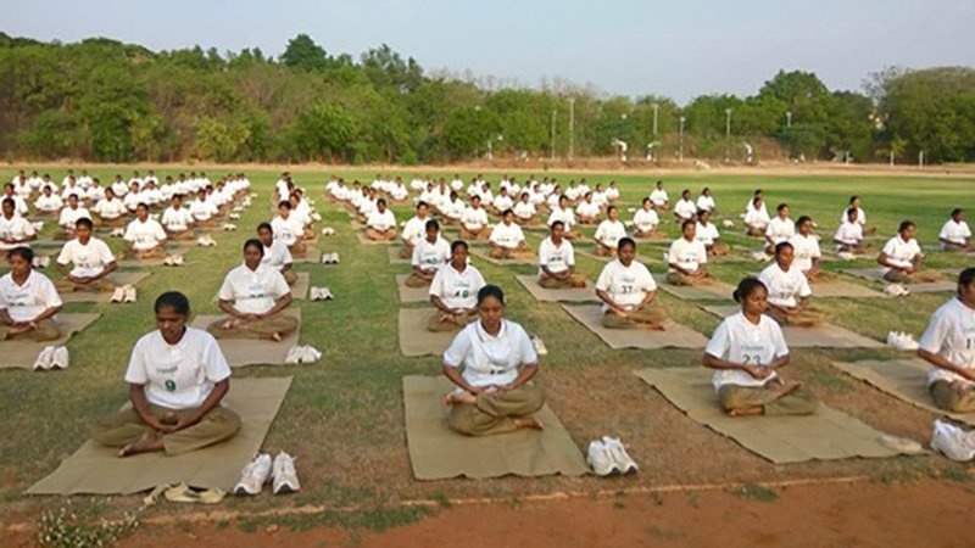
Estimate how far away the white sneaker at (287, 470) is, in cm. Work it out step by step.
Opposite edges: (283, 451), (283, 493)
Real span across the line of sight ≈ 26.8 cm
Apparent span = 493 − 451 = 42 px
Focal length ≈ 820 px
Depth = focal length × real span / apparent span = 820 × 26.8 / 42 = 523.2 cm
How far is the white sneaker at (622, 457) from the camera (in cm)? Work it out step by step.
Opposite edges: (607, 435), (629, 473)
Real span across the line of sight ≈ 29.2 cm
Apparent span = √((629 − 607)² + (473 − 435)²) = 44 px
Depth = focal length × real span / apparent span = 820 × 29.2 / 44 = 544.2 cm
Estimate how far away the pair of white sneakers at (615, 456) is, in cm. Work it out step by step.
Opposite edges: (586, 462), (636, 462)
Real span across the line of sight ≈ 33.1 cm
Apparent span = 636 − 586 = 50 px
Depth = focal length × real span / apparent span = 820 × 33.1 / 50 = 542.8 cm
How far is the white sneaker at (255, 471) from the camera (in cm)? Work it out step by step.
Opposite edges: (265, 453), (245, 495)
Real span across the line of sight ≈ 29.7 cm
Apparent span = √((265 − 245)² + (495 − 453)²) = 47 px
Depth = focal length × real span / apparent span = 820 × 29.7 / 47 = 518.2 cm
